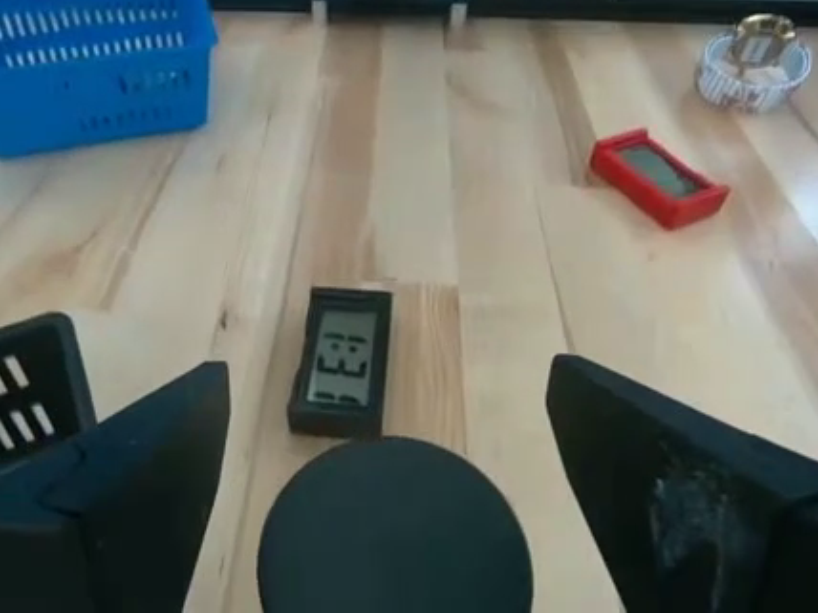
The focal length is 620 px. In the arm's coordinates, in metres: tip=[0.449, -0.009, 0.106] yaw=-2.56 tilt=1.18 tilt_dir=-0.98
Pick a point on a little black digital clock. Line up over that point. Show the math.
Little black digital clock: at (341, 359)
Where the gripper would land: (394, 427)
Offset right in the picture ≈ -0.012 m
Offset up in the picture ≈ 0.087 m
Picture right, in the arm's axes = (cos(yaw), sin(yaw)) = (cos(-2.56), sin(-2.56)) = (-0.836, -0.549)
Picture up, in the arm's axes = (-sin(yaw), cos(yaw)) = (0.549, -0.836)
Move = offset right · picture right + offset up · picture up = -0.012 · (-0.836, -0.549) + 0.087 · (0.549, -0.836) = (0.058, -0.066) m
Goal = tip + move = (0.449, -0.009) + (0.058, -0.066) = (0.507, -0.075) m
Distance to move = √(0.058² + (-0.066)²) = 0.088 m
Lined up before the move (within 0.02 m)? 0.088 ≥ 0.02, so no
